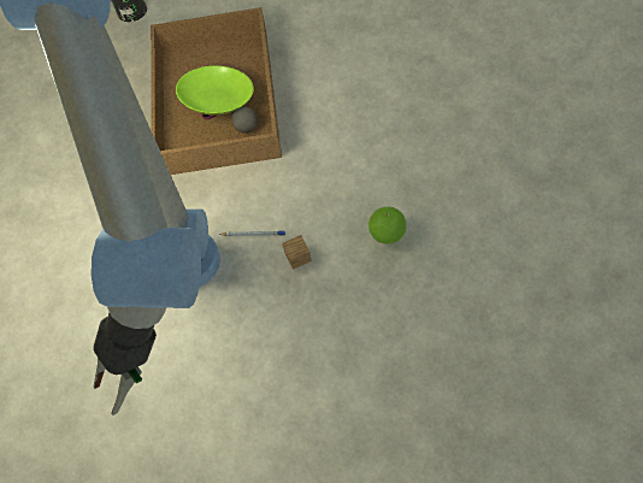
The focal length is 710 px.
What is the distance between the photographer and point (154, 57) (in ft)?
5.201

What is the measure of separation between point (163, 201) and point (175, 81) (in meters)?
0.573

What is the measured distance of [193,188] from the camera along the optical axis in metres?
1.488

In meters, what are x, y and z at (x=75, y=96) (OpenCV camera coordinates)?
(-0.275, -0.161, 0.787)

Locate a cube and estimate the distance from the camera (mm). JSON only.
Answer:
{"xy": [296, 252], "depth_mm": 1346}

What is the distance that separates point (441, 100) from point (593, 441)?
2.473 feet

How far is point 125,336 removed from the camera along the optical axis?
85.1 cm

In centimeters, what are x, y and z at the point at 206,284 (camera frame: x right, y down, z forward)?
(-22.2, 8.3, 137.3)

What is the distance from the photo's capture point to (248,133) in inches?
60.80

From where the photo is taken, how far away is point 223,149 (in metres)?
1.460

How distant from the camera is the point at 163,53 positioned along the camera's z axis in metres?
1.686

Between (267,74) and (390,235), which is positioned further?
(267,74)

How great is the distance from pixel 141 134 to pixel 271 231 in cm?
43.5

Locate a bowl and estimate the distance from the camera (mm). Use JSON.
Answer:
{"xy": [214, 89], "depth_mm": 1575}

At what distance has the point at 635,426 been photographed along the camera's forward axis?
1.178 meters

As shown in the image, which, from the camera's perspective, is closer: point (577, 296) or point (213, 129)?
point (577, 296)

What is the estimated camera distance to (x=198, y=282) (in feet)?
2.748

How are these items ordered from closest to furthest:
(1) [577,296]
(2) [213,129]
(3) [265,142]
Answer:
(1) [577,296] < (3) [265,142] < (2) [213,129]

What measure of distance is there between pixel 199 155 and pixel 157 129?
0.118m

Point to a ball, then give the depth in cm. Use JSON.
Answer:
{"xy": [245, 119], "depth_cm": 149.9}
